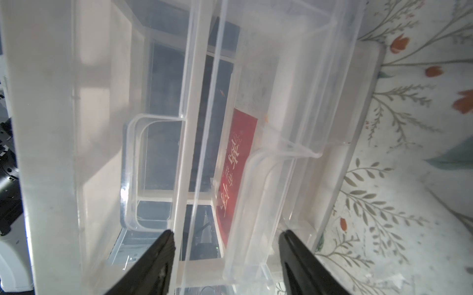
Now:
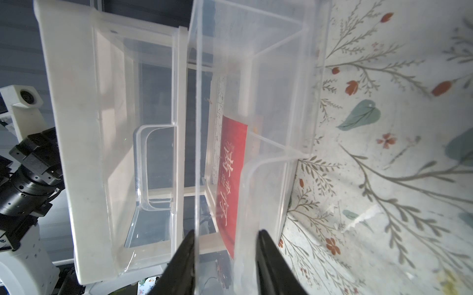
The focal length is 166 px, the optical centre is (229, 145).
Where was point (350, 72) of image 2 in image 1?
[469, 75]
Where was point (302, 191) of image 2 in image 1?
[344, 236]
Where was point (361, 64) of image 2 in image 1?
out of view
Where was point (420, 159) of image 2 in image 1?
out of view
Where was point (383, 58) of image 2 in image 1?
out of view
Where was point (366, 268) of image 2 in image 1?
out of view
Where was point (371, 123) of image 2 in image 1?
out of view
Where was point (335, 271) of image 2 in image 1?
out of view
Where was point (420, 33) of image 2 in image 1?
out of view
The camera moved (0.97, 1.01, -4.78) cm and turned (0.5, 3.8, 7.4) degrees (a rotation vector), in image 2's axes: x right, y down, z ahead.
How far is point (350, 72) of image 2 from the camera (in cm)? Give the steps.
Same point in image 1: (469, 75)
Lens distortion: small, but non-square pixels can throw off triangulation
Depth ≈ 14.2 cm
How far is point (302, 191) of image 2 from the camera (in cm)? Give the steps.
Same point in image 1: (344, 236)
Lens distortion: small
With the camera's turn undone = (344, 236) rotated by (-0.5, -3.8, -7.4) degrees = (339, 220)
Disparity in x = 339 − 302 = 37 px
Pixels from centre = 339 − 229 = 110 px
Depth = (focal length × move right − pixels from centre × move ahead) ÷ disparity = (166 × 0.97 − 110 × (-4.78)) ÷ 37 = (161.02 − (-525.8)) ÷ 37 = 686.82 ÷ 37 = 18.6 cm
